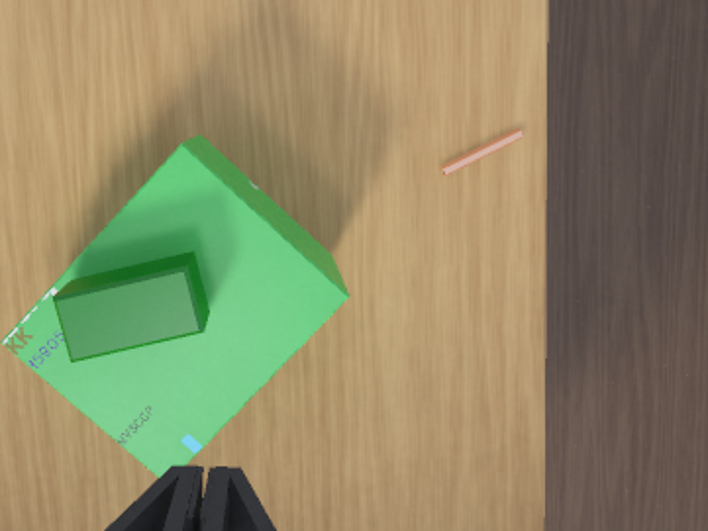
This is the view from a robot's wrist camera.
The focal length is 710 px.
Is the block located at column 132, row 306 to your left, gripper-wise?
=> yep
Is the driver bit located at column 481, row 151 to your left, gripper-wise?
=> nope
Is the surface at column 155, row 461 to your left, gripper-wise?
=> yep
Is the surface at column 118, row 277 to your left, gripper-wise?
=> yep
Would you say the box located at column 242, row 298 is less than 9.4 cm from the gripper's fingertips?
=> nope
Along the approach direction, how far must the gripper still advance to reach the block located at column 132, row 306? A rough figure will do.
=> about 13 cm
